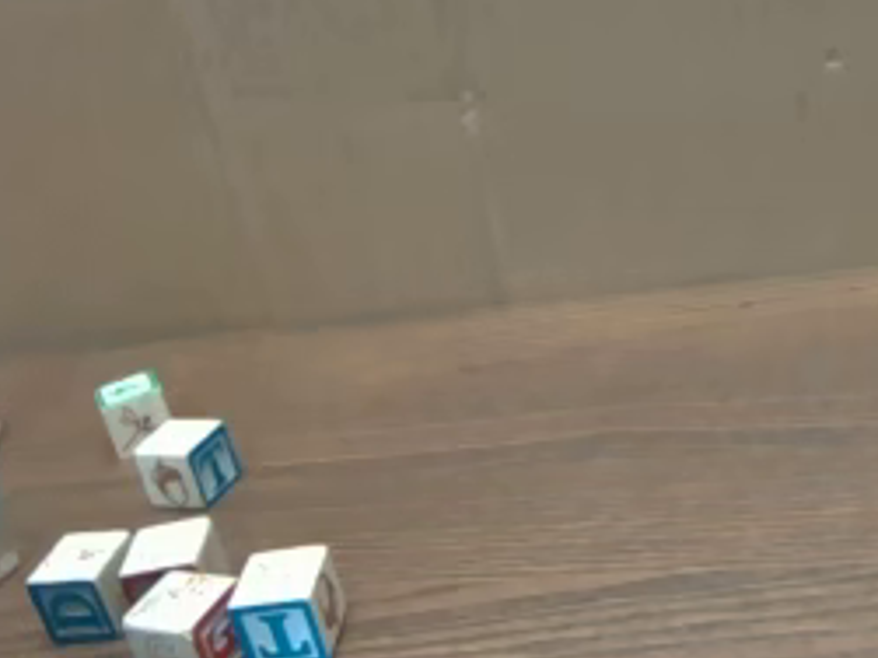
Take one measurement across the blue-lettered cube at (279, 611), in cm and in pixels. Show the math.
Real size ~ 3.8 cm
Endpoints: (232, 617), (343, 604)
Apparent size = sqrt((343 - 232)**2 + (617 - 604)**2) = 112 px
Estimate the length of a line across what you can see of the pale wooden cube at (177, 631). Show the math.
Real size ~ 3.6 cm
Endpoints: (127, 631), (229, 631)
Apparent size = 229 - 127 = 102 px
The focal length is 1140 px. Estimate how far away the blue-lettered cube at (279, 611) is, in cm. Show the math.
Distance = focal length * real size / apparent size = 1140 * 3.8 / 112 = 38.7 cm
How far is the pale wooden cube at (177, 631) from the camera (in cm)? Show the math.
Distance = focal length * real size / apparent size = 1140 * 3.6 / 102 = 40.2 cm
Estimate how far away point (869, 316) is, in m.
0.559
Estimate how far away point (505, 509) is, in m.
0.465
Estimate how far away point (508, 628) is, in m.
0.396
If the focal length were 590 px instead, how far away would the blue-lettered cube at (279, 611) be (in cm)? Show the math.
Distance = focal length * real size / apparent size = 590 * 3.8 / 112 = 20.0 cm
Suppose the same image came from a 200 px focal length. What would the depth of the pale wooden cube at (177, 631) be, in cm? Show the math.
Distance = focal length * real size / apparent size = 200 * 3.6 / 102 = 7.1 cm
